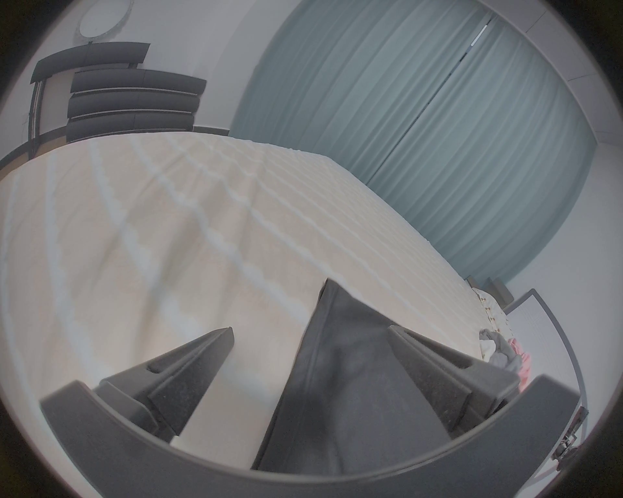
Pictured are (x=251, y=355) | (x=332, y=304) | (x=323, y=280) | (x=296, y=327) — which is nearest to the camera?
(x=251, y=355)

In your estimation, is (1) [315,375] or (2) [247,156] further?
(2) [247,156]

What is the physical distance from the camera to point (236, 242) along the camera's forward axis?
0.175 metres

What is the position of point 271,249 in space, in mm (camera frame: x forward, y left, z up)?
(198, 45, 0)

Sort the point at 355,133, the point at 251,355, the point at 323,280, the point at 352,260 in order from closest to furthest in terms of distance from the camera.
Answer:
the point at 251,355
the point at 323,280
the point at 352,260
the point at 355,133

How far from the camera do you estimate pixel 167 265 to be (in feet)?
0.377

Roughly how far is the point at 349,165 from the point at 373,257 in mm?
1228

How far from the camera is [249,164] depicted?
337 mm

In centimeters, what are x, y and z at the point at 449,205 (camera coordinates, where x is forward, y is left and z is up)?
(108.1, -110.9, 34.8)

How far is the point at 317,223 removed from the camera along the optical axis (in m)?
0.303

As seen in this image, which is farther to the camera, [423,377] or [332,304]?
[332,304]

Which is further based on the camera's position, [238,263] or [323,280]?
[323,280]

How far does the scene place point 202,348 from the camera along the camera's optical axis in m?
0.064

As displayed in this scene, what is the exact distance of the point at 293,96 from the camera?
4.104 ft

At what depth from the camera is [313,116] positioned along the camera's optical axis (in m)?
1.270

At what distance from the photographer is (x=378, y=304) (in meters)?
0.230

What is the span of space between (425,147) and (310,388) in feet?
5.034

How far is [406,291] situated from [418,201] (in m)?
1.194

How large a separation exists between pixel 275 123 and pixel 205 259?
1.823 meters

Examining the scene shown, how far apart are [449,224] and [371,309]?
4.748 feet

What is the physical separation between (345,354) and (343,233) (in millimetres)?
233

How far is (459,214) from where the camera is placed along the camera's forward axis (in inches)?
42.13

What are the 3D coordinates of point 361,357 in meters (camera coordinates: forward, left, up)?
(0.146, -0.052, -0.107)
